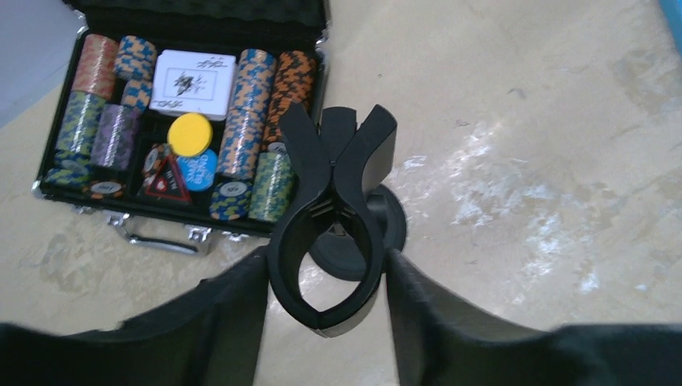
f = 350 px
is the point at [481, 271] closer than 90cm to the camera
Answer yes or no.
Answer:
yes
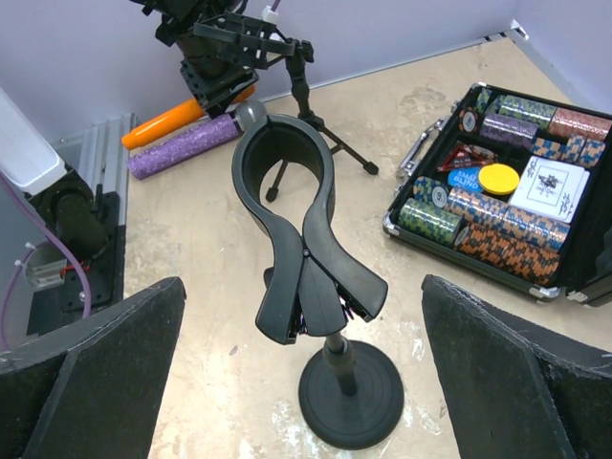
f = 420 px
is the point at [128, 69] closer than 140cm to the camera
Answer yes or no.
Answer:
yes
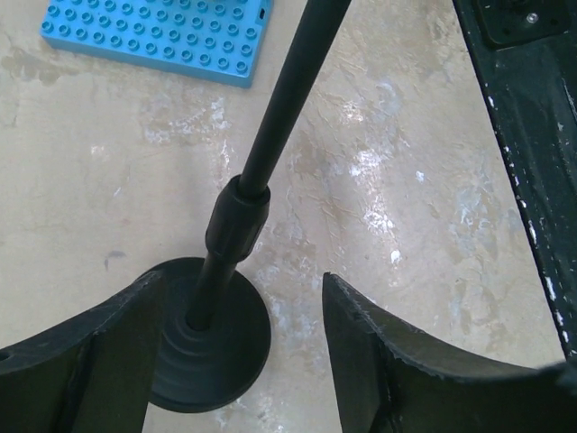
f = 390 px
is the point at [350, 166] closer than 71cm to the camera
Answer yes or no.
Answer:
yes
